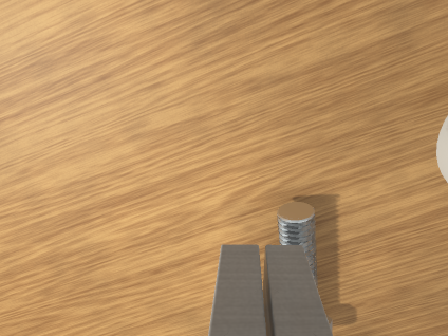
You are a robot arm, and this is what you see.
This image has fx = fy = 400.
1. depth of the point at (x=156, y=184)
22.1 centimeters
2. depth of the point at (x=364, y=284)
24.7 centimeters
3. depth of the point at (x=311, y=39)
18.6 centimeters
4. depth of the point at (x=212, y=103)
20.0 centimeters
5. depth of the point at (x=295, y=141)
20.8 centimeters
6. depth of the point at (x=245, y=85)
19.6 centimeters
